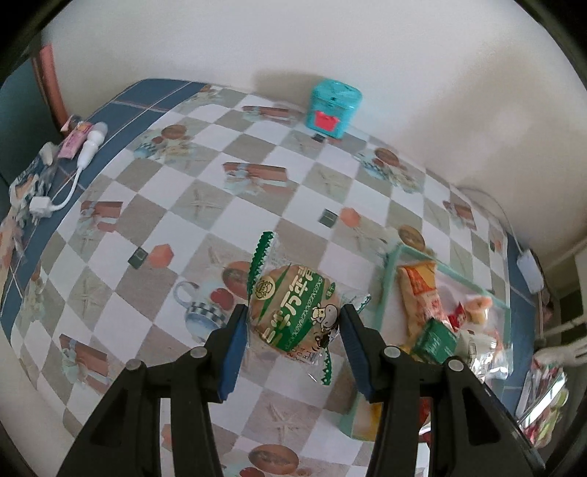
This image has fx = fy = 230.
Comparing the spot at (371, 287) and the green-wrapped biscuit seen at (294, 312), the smaller distance from the camera belongs to the green-wrapped biscuit seen at (294, 312).
Relative to the camera, the table seen at (154, 206) sits at a depth of 25.4 cm.
Seen from the camera, of the spot at (255, 280) and the teal box seen at (332, 110) the further one is the teal box seen at (332, 110).
Measured from the camera, the farther of the spot at (303, 228) and the spot at (420, 196) is the spot at (420, 196).
Seen from the camera, the spot at (365, 210) lies at a depth of 30.9 cm.
Along the camera's viewing axis, the spot at (326, 136) is 37.1 cm out.
Looking through the camera, the spot at (456, 243) is about 32.4 cm away.
